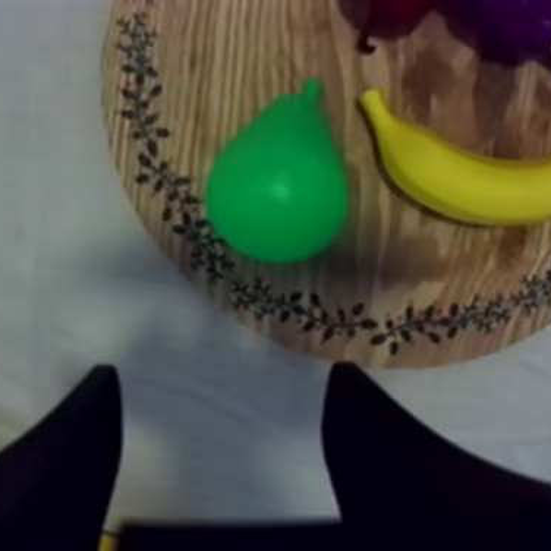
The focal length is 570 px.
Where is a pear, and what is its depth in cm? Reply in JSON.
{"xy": [277, 182], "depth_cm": 24.8}
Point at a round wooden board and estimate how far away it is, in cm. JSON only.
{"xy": [431, 289], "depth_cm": 30.2}
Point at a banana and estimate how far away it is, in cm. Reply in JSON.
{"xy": [482, 189], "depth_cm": 25.6}
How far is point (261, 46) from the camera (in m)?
0.291
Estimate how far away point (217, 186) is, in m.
0.262
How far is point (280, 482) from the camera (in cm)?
35.2
